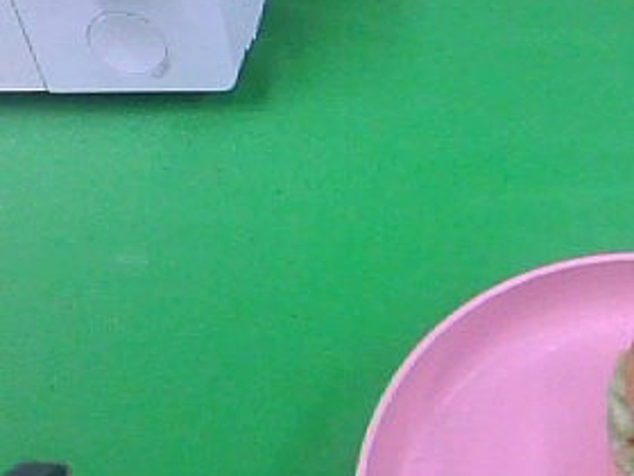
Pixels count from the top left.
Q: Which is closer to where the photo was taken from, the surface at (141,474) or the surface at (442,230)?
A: the surface at (141,474)
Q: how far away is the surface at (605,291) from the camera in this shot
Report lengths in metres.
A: 0.423 m
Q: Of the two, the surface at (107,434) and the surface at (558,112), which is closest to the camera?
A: the surface at (107,434)
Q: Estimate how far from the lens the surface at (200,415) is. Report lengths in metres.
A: 0.429 m
